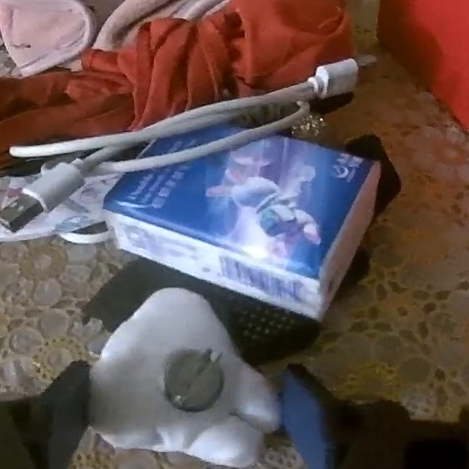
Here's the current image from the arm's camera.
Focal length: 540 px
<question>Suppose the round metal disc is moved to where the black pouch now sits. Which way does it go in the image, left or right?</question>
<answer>Right.</answer>
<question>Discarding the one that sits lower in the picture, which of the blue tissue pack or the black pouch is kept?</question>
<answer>The blue tissue pack.</answer>
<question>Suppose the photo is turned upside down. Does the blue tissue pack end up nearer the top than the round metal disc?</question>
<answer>No.</answer>
